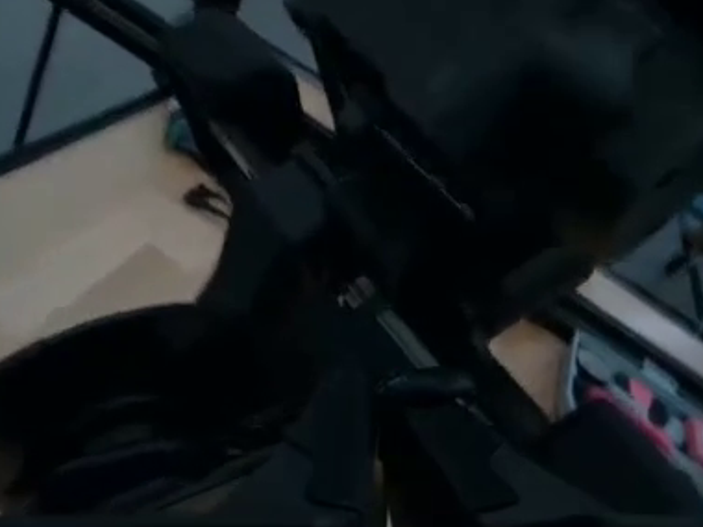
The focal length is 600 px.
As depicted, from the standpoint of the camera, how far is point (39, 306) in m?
0.394

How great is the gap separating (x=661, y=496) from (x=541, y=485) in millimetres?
57

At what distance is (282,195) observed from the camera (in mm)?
149

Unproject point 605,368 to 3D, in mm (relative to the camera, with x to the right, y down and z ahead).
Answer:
(254, 106, 614)

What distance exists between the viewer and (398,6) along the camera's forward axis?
0.346 ft

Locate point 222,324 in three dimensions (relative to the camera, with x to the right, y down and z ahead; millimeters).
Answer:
(-29, 14, 135)

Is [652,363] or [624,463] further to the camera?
[652,363]

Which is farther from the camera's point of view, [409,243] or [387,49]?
[409,243]

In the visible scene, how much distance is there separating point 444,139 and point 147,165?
502 mm

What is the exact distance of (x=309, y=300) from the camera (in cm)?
14.2

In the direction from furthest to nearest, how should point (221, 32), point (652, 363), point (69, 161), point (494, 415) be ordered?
point (652, 363) > point (69, 161) > point (221, 32) > point (494, 415)

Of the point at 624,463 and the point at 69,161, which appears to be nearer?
the point at 624,463

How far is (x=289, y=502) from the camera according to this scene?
5.9 cm

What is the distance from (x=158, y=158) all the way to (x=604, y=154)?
52.2 cm

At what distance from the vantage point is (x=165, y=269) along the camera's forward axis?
0.471 metres

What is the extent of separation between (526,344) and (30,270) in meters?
0.458

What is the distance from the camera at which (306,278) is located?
0.144 metres

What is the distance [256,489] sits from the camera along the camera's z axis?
0.062 metres

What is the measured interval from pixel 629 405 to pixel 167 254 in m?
0.453

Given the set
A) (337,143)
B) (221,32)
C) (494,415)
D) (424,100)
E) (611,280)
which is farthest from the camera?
(611,280)

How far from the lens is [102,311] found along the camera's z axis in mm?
415

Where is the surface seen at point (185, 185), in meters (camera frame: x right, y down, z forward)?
(-0.155, -0.072, 0.556)

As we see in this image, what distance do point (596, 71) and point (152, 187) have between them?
0.491 m
